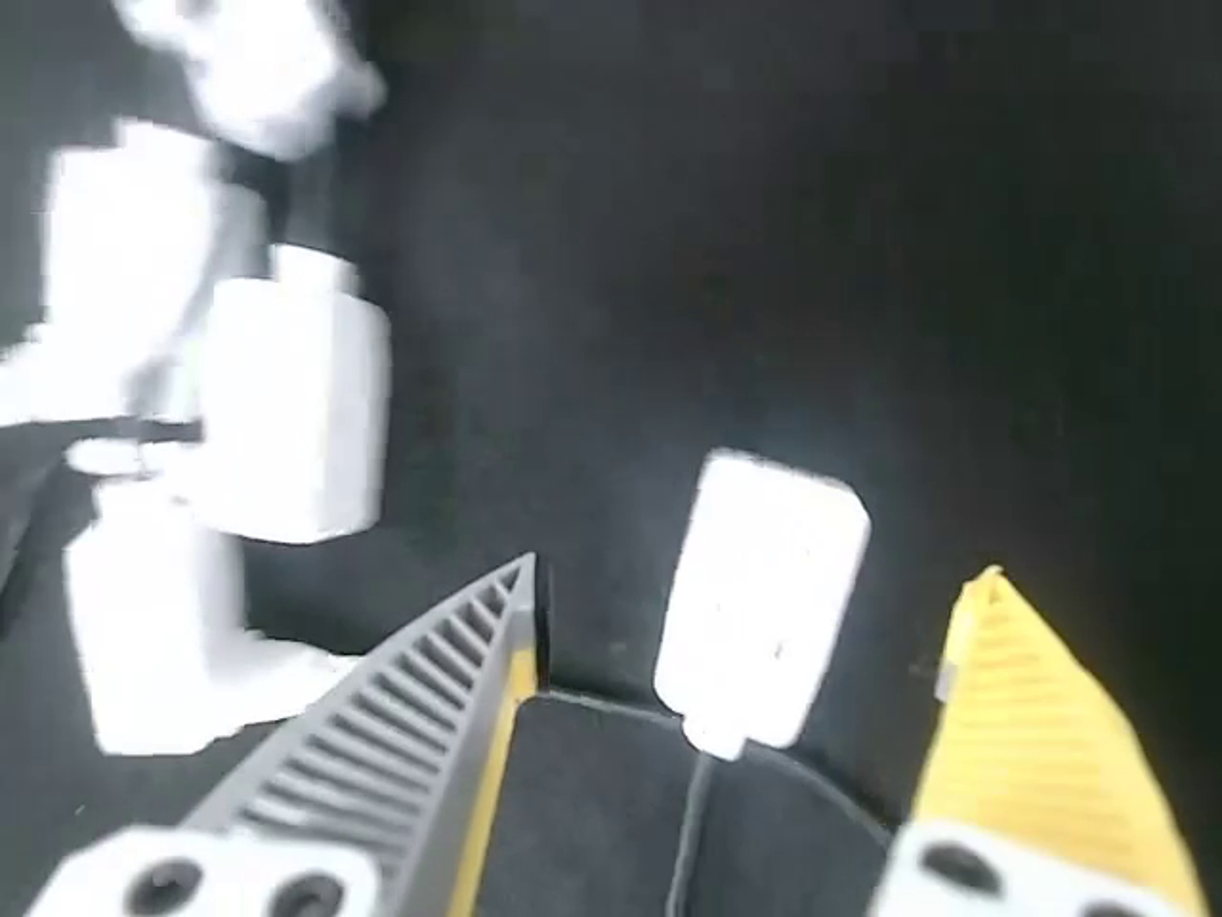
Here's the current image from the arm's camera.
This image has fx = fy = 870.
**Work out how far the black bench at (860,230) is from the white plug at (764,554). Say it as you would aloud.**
seven centimetres

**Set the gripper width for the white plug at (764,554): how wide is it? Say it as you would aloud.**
four centimetres

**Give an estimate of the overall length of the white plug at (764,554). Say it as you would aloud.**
six centimetres

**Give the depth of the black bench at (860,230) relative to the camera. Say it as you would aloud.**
seventeen centimetres

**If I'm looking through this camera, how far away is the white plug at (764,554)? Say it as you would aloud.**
eighteen centimetres

